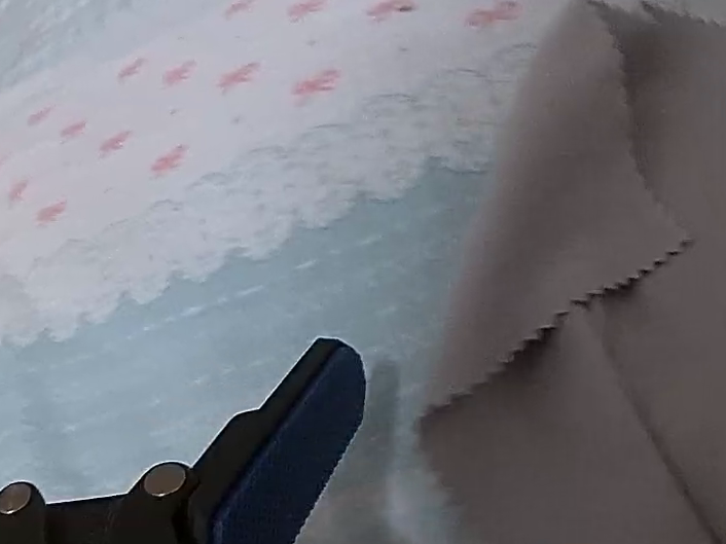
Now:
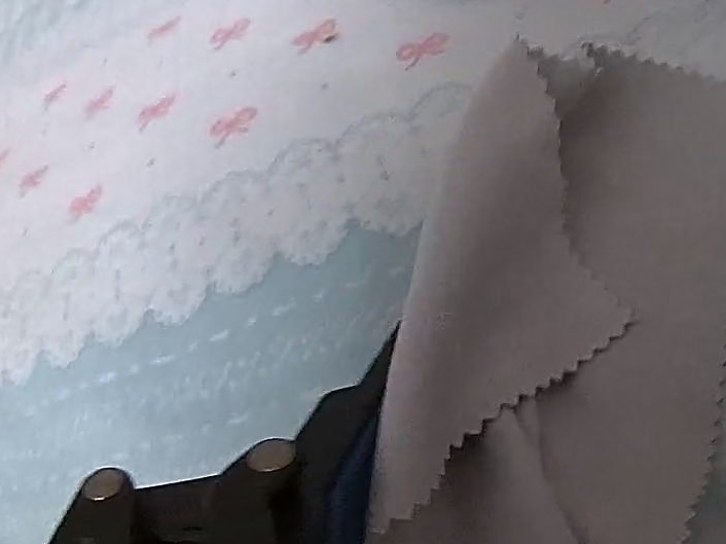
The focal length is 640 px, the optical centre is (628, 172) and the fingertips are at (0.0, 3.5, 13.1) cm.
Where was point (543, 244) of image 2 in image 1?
[608, 167]
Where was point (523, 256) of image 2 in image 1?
[589, 176]
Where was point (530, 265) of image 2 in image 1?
[595, 185]
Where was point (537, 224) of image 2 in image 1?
[603, 148]
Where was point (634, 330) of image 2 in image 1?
[691, 247]
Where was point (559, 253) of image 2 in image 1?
[623, 176]
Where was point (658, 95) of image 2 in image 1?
[709, 48]
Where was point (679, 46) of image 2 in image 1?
[725, 9]
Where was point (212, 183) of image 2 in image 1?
[298, 135]
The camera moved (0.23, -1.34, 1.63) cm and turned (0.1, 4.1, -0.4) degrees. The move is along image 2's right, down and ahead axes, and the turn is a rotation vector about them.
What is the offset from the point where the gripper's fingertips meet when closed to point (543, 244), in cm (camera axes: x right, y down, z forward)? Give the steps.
In image 1: (608, 167)
Lens distortion: small
Without the rotation = (608, 167) rotated by (-0.1, -4.1, 0.4) degrees = (562, 168)
Shift in y = 168 - 244 = -76 px
Pixels from centre = 168 - 172 = -4 px
Depth = (focal length * move down - pixels from centre * move ahead) / shift = (640 * (-1.34) - (-4) * 1.63) / (-76) = (-857.6 - (-6.52)) / (-76) = -851.08 / (-76) = 11.2 cm
Right of the camera = (x - centre x) * depth / focal length = (543 - 628) * 11.2 / 640 = -1.5 cm
Down from the camera = (y - centre y) * depth / focal length = (244 - 172) * 11.2 / 640 = 1.3 cm
From the fingertips = (right, down, depth) - fingertips = (-1.5, 1.3, 11.2) - (0.0, 3.5, 13.1) = (-1.5, -2.2, -1.9) cm
Between the fingers? no
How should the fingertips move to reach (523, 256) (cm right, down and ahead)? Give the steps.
In image 1: (589, 176)
Lens distortion: small
Without the rotation = (589, 176) rotated by (-0.1, -4.1, 0.4) degrees = (543, 177)
Shift in y = 177 - 256 = -79 px
Pixels from centre = 177 - 172 = 5 px
Depth = (focal length * move down - pixels from centre * move ahead) / shift = (640 * (-1.34) - 5 * 1.63) / (-79) = (-857.6 - 8.15) / (-79) = -865.75 / (-79) = 11.0 cm
Right of the camera = (x - centre x) * depth / focal length = (523 - 628) * 11.0 / 640 = -1.8 cm
Down from the camera = (y - centre y) * depth / focal length = (256 - 172) * 11.0 / 640 = 1.4 cm
From the fingertips = (right, down, depth) - fingertips = (-1.8, 1.4, 11.0) - (0.0, 3.5, 13.1) = (-1.8, -2.1, -2.1) cm
Between the fingers? no
